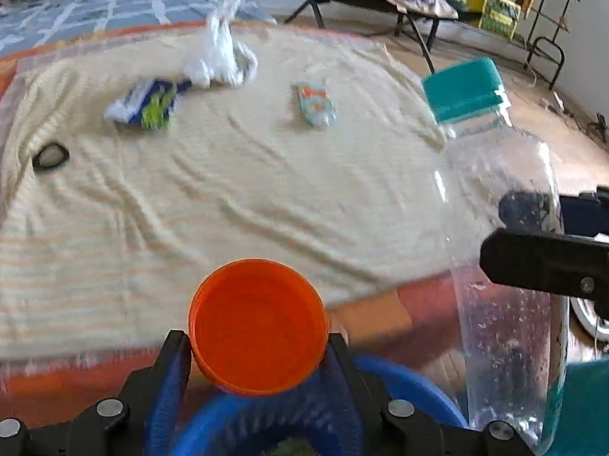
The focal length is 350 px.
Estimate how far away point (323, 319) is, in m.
0.116
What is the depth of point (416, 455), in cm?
5.9
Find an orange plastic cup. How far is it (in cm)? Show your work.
Pixel: (257, 326)
Edges: (188, 327), (329, 327)
Size in pixels = 329 - 188 = 141 px
Real size ≈ 4.6 cm
Depth = focal length × real size / size in pixels = 350 × 4.6 / 141 = 11.4 cm
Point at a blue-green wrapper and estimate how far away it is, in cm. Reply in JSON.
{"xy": [145, 105], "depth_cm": 32.4}
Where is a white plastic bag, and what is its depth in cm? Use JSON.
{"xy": [219, 54], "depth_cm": 32.4}
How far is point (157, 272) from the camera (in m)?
0.231
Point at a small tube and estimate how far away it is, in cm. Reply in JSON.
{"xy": [315, 105], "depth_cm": 36.6}
